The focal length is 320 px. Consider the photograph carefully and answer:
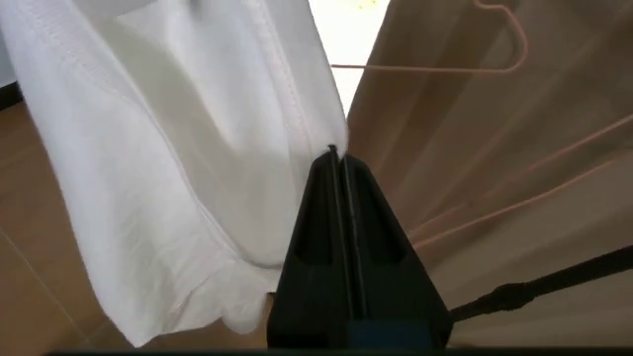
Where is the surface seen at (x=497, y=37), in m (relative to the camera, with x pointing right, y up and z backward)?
(0.256, 0.202, -0.452)

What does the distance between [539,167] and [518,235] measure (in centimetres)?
18.8

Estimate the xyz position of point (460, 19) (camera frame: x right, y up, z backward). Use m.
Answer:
(0.213, 0.237, -0.472)

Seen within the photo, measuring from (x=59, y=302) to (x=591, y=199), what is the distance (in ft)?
4.717

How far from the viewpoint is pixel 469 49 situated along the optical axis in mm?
491

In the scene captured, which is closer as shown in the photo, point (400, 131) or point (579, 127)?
point (579, 127)

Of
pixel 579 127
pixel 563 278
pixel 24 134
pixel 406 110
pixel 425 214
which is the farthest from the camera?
pixel 24 134

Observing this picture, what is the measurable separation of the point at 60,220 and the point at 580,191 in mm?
1534

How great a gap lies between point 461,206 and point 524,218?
13.1cm

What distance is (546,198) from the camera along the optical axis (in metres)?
0.547

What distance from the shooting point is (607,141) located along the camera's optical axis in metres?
0.439

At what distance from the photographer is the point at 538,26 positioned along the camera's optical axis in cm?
41.7

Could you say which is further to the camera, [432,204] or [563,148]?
[432,204]

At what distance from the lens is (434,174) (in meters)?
0.702

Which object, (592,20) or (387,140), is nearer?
(592,20)

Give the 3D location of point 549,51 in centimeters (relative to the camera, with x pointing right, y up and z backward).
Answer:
(31.4, 17.2, -43.0)

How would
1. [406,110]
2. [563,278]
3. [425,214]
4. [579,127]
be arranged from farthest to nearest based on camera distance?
1. [425,214]
2. [406,110]
3. [579,127]
4. [563,278]

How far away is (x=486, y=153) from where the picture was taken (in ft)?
1.953

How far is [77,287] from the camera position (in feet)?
3.543

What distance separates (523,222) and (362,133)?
380mm

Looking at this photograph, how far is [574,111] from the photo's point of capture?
1.485 ft

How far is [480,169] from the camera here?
0.626 meters

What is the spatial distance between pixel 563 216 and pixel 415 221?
356mm
